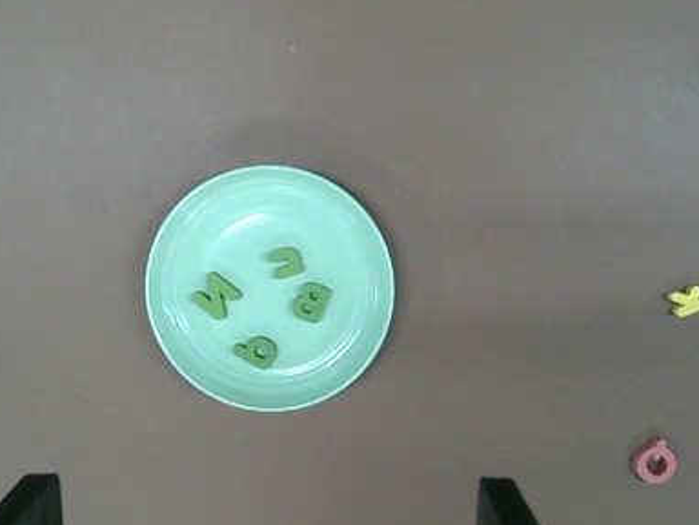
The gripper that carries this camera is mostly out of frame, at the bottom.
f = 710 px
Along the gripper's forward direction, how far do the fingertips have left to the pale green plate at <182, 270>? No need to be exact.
42 cm

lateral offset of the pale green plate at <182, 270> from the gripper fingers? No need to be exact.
Left: 10 cm

